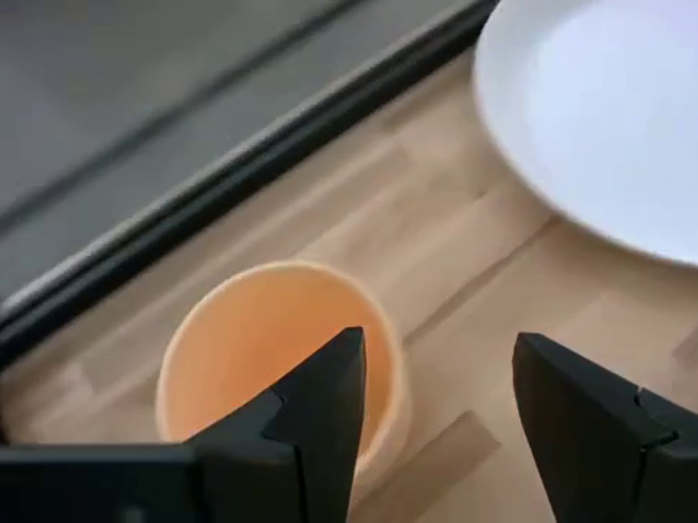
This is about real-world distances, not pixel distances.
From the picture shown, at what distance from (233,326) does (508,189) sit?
19.3cm

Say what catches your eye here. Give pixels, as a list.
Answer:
- orange cup [279,356]

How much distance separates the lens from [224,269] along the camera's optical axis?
0.309m

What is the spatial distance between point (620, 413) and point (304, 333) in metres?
0.155

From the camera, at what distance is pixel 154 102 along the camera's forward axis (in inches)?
58.93

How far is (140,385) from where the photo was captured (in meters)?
0.288

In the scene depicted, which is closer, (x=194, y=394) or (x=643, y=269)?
(x=194, y=394)

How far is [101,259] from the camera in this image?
31.2 centimetres

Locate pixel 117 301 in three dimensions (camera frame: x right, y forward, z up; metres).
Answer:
(-0.146, 0.313, -0.025)

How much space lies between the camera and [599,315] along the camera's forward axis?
0.249 m

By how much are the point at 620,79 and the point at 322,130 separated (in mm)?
211

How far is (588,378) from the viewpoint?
7.4cm

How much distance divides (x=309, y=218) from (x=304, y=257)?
1.10 inches

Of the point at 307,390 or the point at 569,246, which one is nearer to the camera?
the point at 307,390

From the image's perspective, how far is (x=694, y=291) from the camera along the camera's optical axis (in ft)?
0.799

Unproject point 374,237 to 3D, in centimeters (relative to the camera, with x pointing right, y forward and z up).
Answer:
(1.7, 29.8, 1.5)

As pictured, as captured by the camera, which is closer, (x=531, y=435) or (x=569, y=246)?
(x=531, y=435)

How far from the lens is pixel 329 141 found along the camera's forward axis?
333 millimetres
